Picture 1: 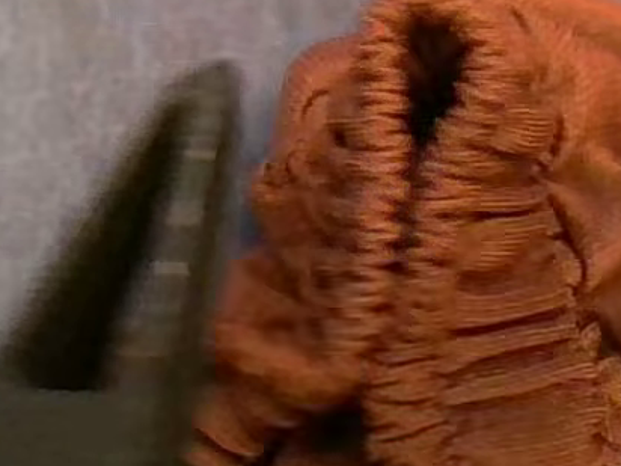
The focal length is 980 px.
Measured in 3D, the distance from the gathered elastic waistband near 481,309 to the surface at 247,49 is 5.4 centimetres.
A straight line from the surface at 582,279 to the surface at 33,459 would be 8.7 centimetres long.
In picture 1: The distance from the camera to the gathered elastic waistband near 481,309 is 13.2 centimetres.
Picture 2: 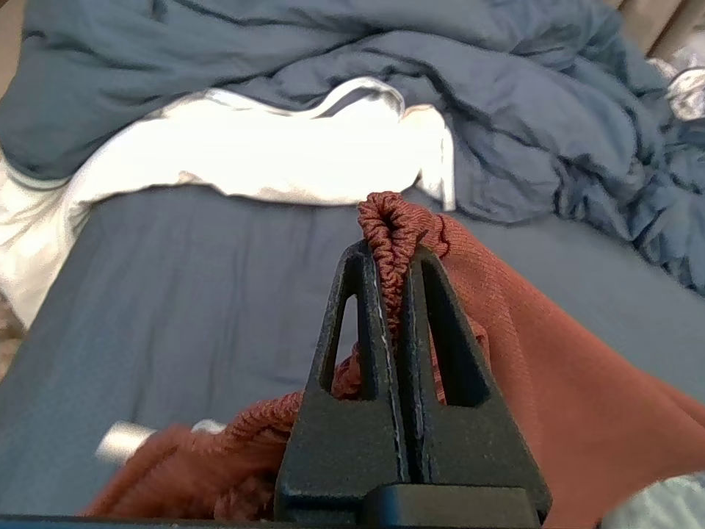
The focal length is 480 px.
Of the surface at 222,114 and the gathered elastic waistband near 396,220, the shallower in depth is the gathered elastic waistband near 396,220.
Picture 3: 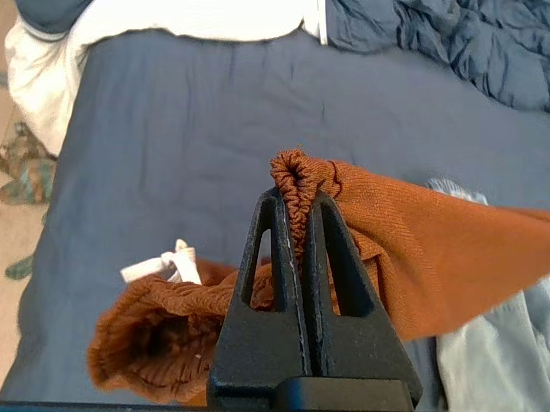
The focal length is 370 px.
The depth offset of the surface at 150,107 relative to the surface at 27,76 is -14.7 centimetres.
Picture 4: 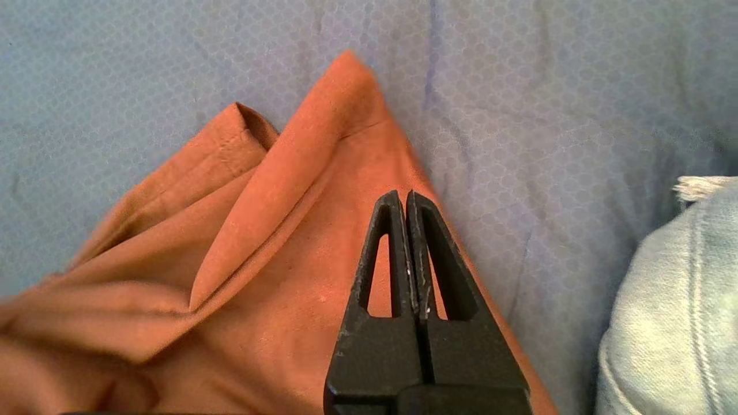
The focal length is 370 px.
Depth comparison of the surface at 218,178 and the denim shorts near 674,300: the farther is the surface at 218,178.
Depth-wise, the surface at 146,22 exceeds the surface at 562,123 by 4.1 centimetres.
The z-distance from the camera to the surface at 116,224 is 21.5 centimetres.
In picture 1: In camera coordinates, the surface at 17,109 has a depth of 14.5 centimetres.
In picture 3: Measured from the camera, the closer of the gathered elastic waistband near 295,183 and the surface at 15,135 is the gathered elastic waistband near 295,183.
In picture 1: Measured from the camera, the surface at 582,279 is 13.8 centimetres away.
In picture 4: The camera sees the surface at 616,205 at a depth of 19.1 centimetres.
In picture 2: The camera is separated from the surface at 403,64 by 68.8 centimetres.
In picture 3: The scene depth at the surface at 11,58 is 77.1 centimetres.
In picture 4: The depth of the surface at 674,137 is 19.0 centimetres.
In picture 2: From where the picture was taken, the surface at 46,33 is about 57.0 centimetres away.
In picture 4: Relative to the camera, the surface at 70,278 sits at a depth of 18.9 centimetres.
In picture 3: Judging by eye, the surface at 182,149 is 61.4 centimetres from the camera.
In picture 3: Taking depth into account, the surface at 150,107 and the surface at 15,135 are 74.0 centimetres apart.
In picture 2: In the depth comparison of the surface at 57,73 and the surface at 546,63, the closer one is the surface at 57,73.
